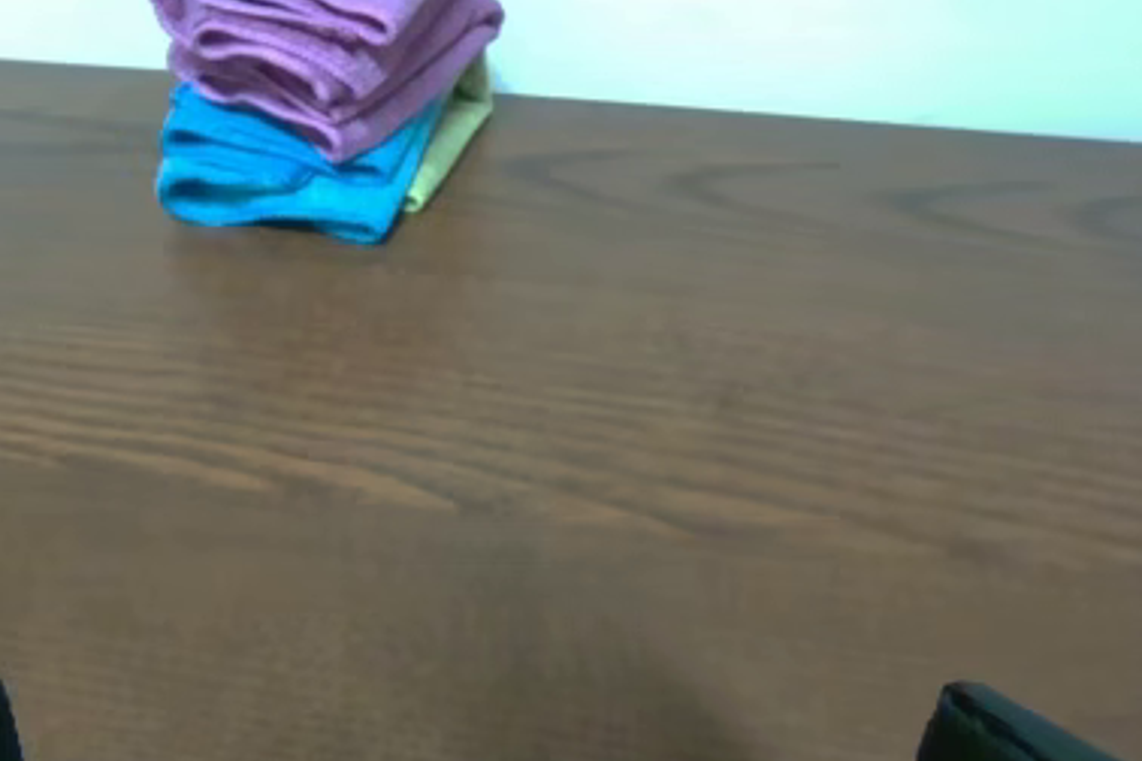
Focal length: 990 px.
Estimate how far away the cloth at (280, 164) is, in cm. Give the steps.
Physical size: about 11.7 cm
Endpoints: (165, 157), (415, 173)
Size in the image = sqrt((415 - 165)^2 + (173 - 157)^2) = 251 px
Depth = focal length * physical size / size in the image = 990 * 11.7 / 251 = 46.1 cm
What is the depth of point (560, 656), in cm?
28.5
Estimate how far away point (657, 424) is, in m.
0.365
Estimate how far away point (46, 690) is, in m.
0.272
